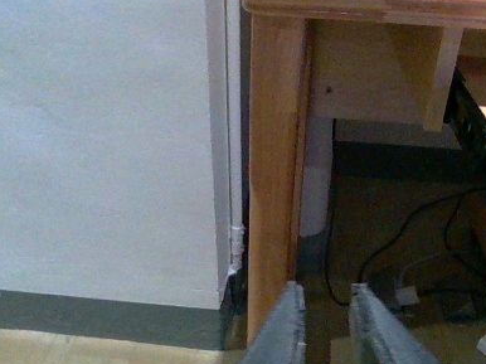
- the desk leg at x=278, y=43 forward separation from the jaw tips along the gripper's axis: 0.29 m
